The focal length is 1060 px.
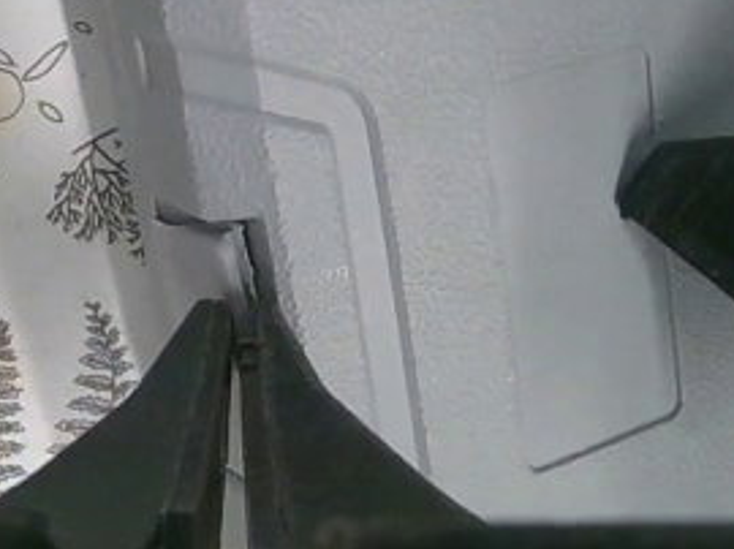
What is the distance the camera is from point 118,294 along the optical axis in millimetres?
185

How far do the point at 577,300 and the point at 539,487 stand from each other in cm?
3.1

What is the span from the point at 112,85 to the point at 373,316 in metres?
0.062

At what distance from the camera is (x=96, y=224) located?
0.179m

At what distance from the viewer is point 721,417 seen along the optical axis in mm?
191

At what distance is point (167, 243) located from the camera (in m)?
0.152

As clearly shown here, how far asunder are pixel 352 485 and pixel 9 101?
0.356 feet

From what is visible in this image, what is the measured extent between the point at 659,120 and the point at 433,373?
0.054 metres

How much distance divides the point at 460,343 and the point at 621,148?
40mm

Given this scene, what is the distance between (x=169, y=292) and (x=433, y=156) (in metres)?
0.044

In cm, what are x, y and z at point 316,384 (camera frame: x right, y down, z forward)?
(-0.6, 1.1, 11.2)

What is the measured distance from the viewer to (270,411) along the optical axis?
0.340ft

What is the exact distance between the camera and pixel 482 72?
15.2 centimetres

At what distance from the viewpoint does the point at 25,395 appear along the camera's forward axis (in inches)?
7.14

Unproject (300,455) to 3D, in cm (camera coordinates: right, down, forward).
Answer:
(-0.6, 1.5, 9.3)

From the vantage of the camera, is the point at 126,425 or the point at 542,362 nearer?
the point at 126,425

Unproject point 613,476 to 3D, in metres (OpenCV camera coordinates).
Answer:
(0.040, 0.033, 0.182)

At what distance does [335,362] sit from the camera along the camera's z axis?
0.152 metres

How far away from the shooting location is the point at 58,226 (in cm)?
17.6
